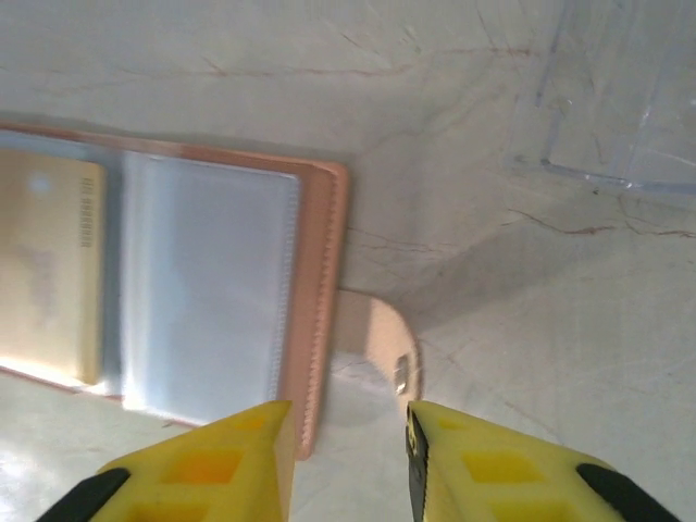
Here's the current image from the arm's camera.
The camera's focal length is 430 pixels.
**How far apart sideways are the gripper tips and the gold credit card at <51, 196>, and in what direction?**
111 millimetres left, roughly.

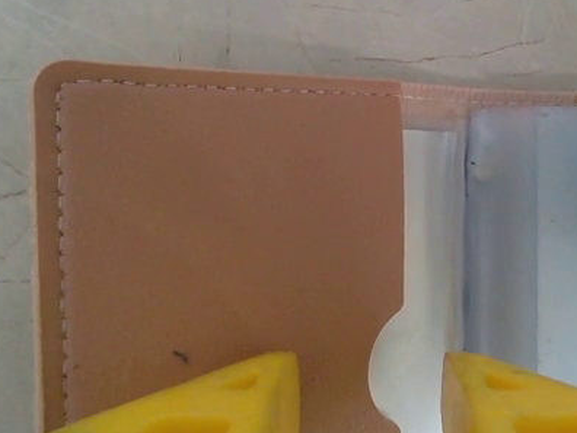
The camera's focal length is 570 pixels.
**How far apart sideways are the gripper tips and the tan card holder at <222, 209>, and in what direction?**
24 millimetres left, roughly.

